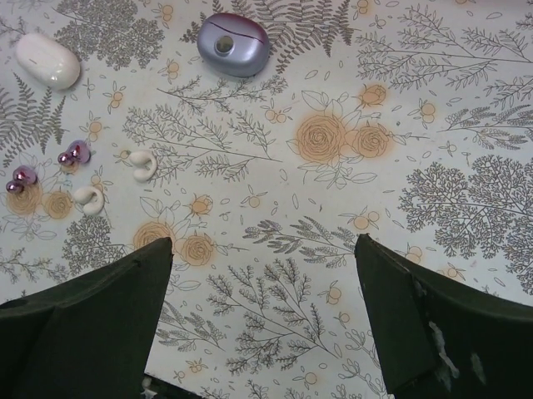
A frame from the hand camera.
Along the direction of approach, how far does the plain white oval case near column 51, row 62 lie ahead of the tips (cm)?
Answer:
21.1 centimeters
I'm aiming for the plain white oval case near column 51, row 62: left or right from here?
Answer:
Left
